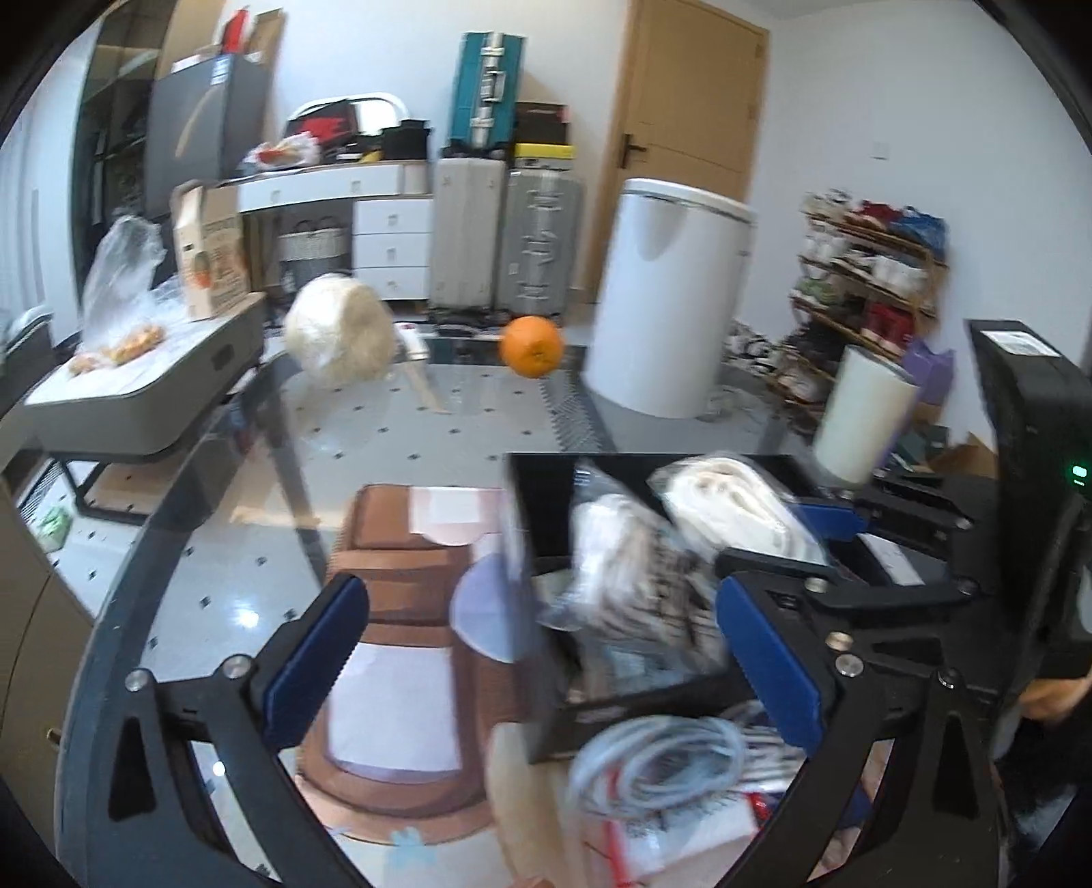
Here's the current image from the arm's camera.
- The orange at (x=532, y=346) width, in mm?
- about 64 mm
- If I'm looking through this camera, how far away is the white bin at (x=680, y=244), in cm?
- about 31.9 cm
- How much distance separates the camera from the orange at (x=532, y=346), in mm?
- about 400 mm
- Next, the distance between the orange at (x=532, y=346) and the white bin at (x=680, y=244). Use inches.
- about 6.7 in
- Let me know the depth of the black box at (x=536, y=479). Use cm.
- about 19.6 cm
